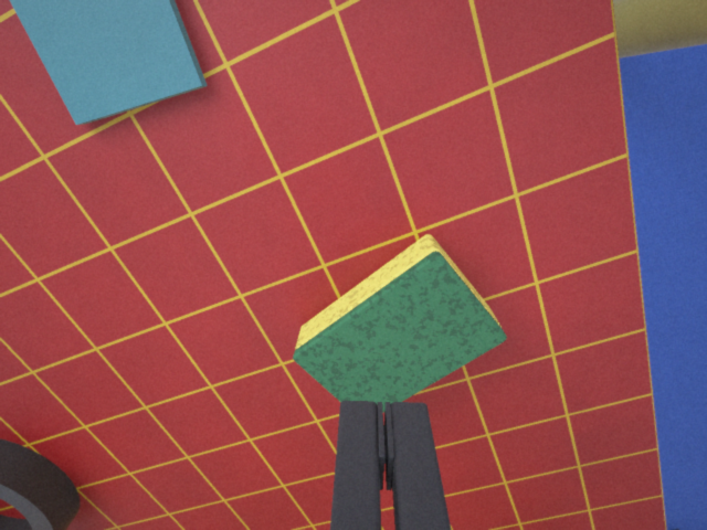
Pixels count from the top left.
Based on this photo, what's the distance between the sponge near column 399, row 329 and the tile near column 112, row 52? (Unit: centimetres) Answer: Around 16.2 centimetres, point to point.
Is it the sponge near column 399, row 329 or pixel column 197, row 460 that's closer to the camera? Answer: the sponge near column 399, row 329
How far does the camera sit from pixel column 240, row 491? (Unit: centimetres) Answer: Maybe 25.9 centimetres.
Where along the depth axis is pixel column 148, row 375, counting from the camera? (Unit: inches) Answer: It's 8.5 inches away.
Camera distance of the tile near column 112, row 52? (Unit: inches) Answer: Estimated at 5.6 inches.
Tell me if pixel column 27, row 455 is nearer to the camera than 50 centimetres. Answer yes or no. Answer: yes
